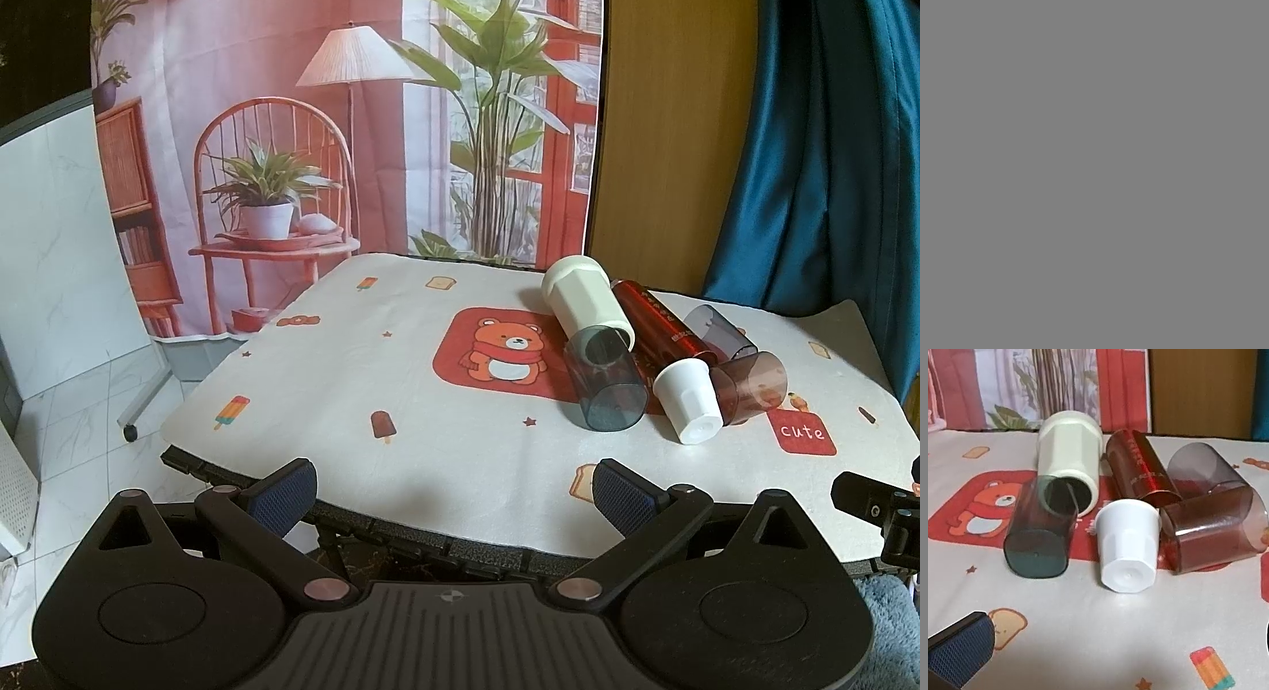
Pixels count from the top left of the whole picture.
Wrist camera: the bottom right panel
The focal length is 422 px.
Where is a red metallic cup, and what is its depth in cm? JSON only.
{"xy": [1140, 471], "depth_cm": 46.1}
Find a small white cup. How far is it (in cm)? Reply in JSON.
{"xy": [1126, 544], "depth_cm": 35.8}
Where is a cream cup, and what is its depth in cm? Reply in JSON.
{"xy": [1069, 465], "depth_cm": 45.3}
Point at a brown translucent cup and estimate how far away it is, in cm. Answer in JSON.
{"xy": [1213, 536], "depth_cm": 37.1}
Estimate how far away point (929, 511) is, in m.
0.514
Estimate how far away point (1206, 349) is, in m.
0.700
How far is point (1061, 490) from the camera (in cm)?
45.7
